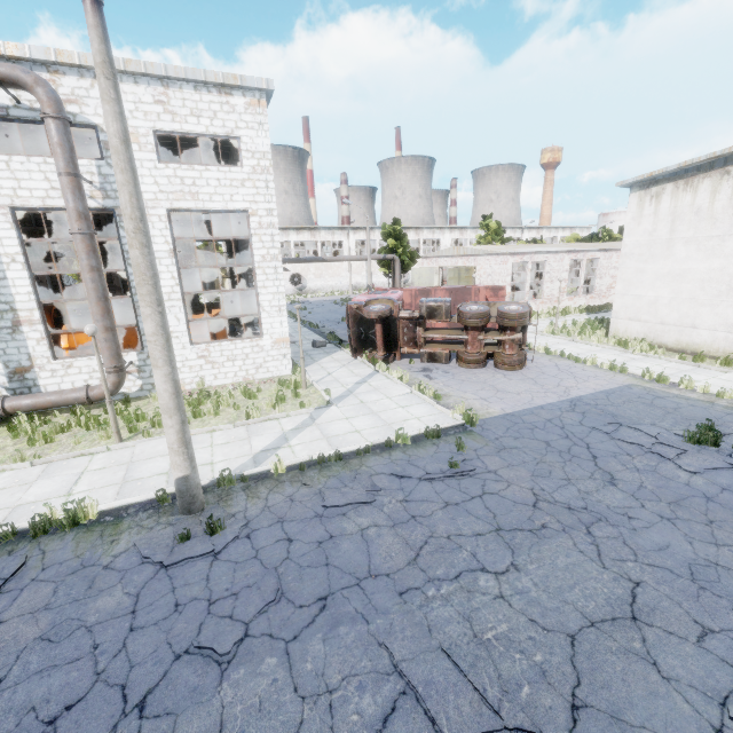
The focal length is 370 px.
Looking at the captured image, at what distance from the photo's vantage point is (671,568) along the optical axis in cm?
577

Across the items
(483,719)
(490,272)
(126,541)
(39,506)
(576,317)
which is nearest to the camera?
(483,719)

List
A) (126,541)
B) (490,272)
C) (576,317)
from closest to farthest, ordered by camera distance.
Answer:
(126,541)
(576,317)
(490,272)

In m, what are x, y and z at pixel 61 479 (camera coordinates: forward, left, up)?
(8.87, 7.38, -2.73)

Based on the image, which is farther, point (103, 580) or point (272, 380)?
point (272, 380)

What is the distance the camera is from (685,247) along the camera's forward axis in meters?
16.7

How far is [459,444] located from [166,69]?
1522 cm

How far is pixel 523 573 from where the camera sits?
579 cm

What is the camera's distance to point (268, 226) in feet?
48.7

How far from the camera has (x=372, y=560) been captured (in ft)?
20.2

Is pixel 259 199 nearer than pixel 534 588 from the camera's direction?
No

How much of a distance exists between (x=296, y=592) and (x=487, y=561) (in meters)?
3.11

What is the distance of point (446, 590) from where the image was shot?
555 centimetres

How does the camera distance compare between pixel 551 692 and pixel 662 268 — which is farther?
pixel 662 268

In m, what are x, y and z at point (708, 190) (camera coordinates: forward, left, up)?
(15.70, -14.65, 7.53)

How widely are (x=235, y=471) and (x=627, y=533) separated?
8235 mm

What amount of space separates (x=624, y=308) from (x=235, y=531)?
70.7 feet

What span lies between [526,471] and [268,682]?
6519 millimetres

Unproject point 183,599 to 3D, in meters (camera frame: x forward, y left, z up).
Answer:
(5.56, 2.77, -3.54)

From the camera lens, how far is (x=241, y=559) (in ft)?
20.6

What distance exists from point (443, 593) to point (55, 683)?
5.10 metres

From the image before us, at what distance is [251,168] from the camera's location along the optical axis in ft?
46.3

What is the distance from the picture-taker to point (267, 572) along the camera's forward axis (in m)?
5.90
